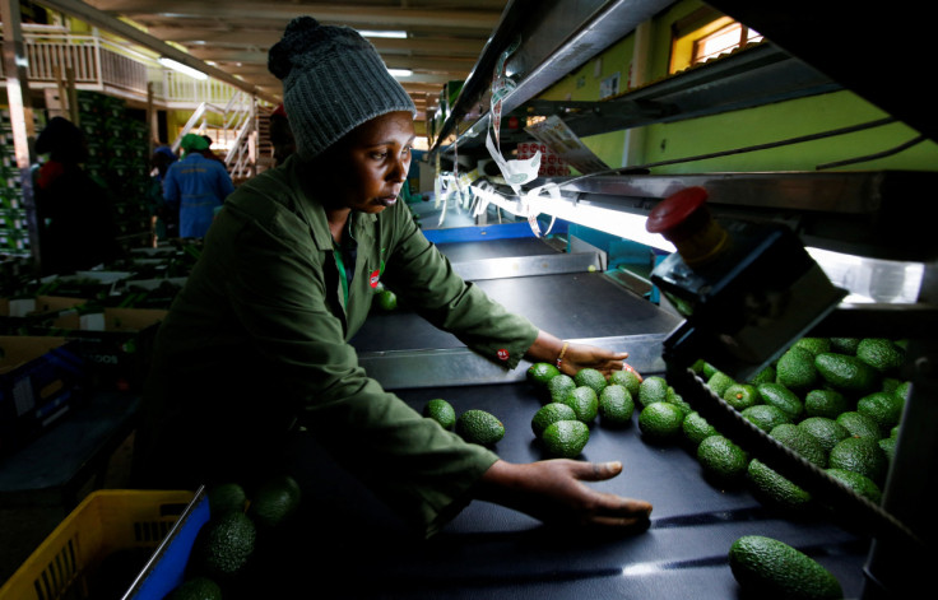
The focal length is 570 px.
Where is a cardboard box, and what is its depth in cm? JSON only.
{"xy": [111, 343], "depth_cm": 153.5}
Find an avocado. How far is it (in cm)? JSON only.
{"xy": [223, 545], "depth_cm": 77.7}
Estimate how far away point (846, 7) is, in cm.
42.2
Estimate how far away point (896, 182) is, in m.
0.537
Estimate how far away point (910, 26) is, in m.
0.416
